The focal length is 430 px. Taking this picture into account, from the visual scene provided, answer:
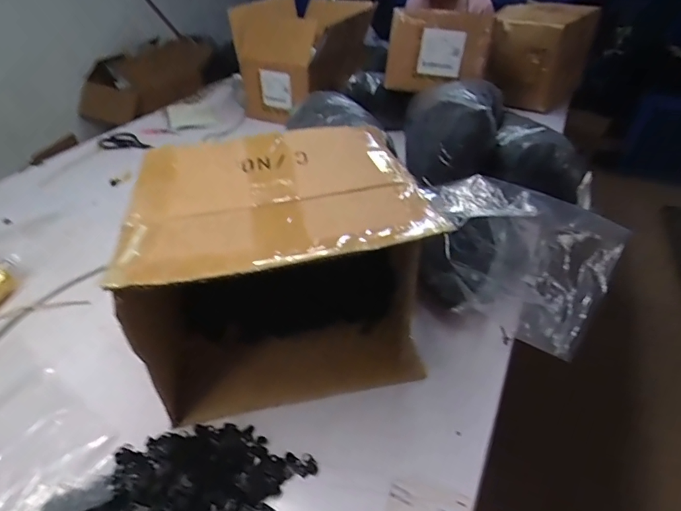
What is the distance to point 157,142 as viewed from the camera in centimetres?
123.6

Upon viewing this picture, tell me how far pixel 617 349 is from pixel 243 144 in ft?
5.54

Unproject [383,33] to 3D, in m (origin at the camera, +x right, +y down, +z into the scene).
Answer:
(0.173, -0.900, 1.725)

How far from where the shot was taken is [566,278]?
0.67 metres

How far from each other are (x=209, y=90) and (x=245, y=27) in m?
0.46

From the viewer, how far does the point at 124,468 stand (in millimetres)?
498

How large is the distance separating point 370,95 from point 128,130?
732mm

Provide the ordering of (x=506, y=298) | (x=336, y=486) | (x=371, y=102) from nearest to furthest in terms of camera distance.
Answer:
(x=336, y=486) < (x=506, y=298) < (x=371, y=102)

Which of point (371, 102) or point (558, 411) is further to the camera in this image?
point (558, 411)

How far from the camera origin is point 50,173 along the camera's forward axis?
107.4 cm

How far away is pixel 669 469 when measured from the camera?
58.90 inches

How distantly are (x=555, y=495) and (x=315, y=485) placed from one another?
4.594 feet

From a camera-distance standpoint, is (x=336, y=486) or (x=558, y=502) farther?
(x=558, y=502)

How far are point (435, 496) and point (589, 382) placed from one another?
1463 millimetres

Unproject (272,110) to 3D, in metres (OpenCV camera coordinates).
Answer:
(-0.204, -0.436, 1.283)

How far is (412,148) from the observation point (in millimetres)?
890

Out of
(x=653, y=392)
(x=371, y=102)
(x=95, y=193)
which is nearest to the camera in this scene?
(x=95, y=193)

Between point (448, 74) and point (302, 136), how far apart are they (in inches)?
26.37

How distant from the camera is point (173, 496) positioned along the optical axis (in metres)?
0.46

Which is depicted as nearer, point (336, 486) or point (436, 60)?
point (336, 486)

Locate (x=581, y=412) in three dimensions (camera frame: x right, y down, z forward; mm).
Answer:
(910, 594, 1613)

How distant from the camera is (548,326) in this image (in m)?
0.63

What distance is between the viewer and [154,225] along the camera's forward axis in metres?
0.47
